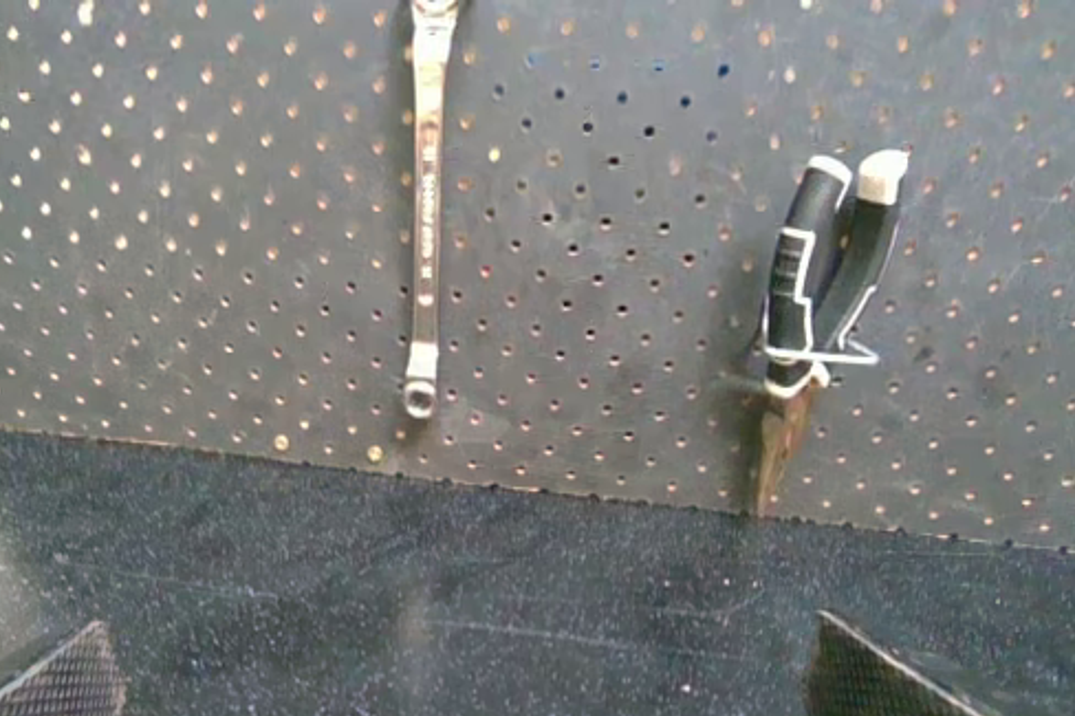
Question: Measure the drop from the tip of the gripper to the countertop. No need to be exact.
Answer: I'd estimate 15cm.

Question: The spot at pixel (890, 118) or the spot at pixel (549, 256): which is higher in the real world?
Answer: The spot at pixel (890, 118) is higher.

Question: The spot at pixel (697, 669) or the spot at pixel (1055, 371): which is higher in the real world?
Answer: It's the spot at pixel (1055, 371).

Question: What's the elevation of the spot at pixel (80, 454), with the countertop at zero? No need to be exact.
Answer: It's 0cm up.

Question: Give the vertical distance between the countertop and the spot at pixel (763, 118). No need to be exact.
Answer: Its height is 19cm.

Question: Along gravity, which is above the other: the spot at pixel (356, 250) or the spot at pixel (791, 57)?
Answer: The spot at pixel (791, 57) is higher.

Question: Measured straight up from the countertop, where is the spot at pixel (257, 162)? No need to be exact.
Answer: It's 16cm up.

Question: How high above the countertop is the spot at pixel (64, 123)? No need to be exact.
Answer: Its height is 17cm.

